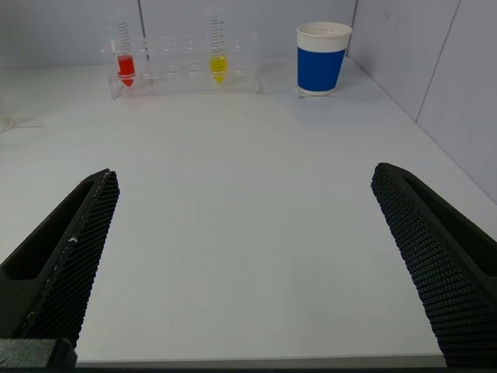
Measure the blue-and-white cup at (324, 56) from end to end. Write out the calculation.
True span ≈ 11.1 cm
Endpoints: (324, 22), (324, 95)
Span in the image = 95 - 22 = 73 px
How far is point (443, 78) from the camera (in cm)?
38.5
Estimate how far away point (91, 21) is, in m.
0.633
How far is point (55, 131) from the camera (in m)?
0.461
